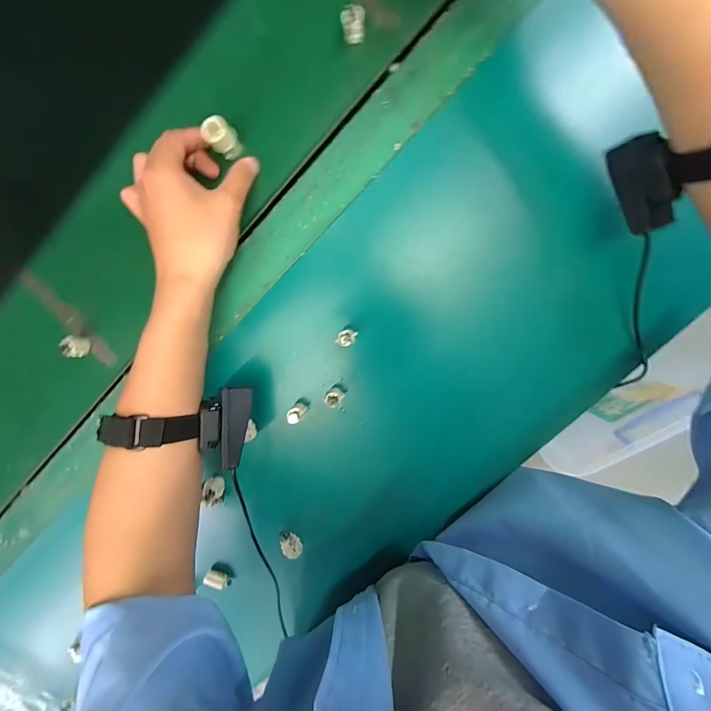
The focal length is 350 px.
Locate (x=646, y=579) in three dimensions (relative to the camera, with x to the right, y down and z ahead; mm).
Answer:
(158, 122, 190)

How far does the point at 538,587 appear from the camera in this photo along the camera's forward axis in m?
0.22

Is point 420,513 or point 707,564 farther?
point 420,513

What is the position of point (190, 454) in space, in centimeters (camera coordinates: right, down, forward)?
(-13.5, 8.1, 28.6)

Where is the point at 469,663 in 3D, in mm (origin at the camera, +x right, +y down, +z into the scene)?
(63, 171, 194)

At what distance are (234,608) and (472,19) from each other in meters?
0.61

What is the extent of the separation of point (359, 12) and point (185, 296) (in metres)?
0.27

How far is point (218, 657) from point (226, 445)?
147mm

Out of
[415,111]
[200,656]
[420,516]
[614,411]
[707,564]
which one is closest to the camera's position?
[707,564]

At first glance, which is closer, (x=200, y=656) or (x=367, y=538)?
(x=200, y=656)

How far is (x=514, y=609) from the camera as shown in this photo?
215 mm

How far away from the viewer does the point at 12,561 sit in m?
0.41

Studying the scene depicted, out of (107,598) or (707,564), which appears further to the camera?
(107,598)

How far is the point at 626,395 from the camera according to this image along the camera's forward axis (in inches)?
30.21

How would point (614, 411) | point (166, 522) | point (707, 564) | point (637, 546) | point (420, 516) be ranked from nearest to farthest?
point (707, 564) → point (637, 546) → point (166, 522) → point (420, 516) → point (614, 411)

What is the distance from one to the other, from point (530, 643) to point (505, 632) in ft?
0.05

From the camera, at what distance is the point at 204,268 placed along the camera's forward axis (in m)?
0.28

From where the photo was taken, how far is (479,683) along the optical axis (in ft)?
0.60

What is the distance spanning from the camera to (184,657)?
0.738 feet

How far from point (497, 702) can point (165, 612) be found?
0.710ft

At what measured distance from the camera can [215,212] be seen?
0.28 meters

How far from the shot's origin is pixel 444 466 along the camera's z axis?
381mm

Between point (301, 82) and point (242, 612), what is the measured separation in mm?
564
